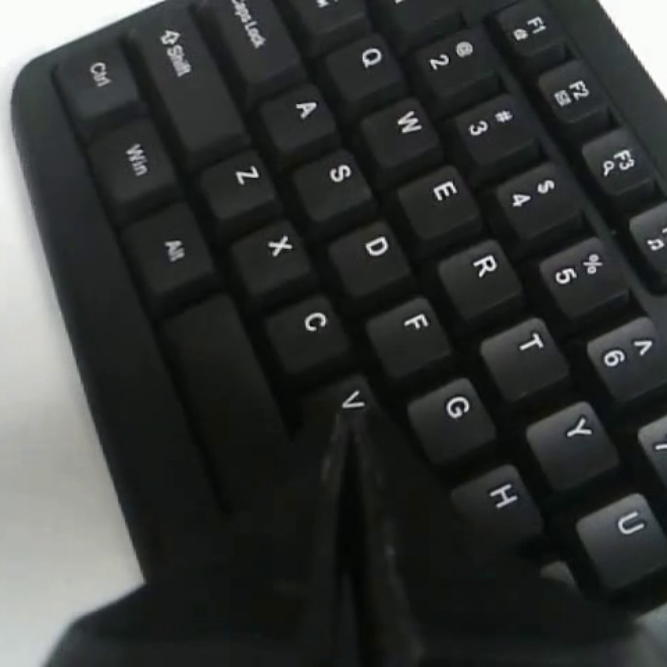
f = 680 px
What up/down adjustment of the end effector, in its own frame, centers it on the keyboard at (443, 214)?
Up 4.0 centimetres
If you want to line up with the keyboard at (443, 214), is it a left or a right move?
right
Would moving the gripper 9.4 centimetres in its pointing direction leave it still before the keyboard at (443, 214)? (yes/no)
No
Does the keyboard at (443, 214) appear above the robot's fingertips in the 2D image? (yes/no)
Yes
